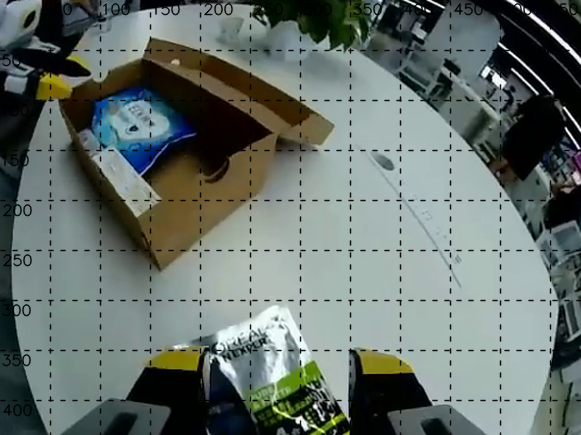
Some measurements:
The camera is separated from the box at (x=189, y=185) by 0.17 m.
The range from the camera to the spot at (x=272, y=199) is 0.31 m.
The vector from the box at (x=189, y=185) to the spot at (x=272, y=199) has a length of 0.14 m.
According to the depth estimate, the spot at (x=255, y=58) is 0.57 m from the camera.
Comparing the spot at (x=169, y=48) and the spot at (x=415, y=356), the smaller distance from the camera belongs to the spot at (x=415, y=356).
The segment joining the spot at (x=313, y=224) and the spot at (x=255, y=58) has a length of 0.53 m.
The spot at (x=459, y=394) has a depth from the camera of 0.22 m.
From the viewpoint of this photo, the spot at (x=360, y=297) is 0.26 m away.
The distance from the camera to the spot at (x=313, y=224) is 0.30 m.
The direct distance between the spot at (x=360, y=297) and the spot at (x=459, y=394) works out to 0.22 m.
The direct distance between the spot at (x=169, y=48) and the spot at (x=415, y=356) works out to 0.59 m.
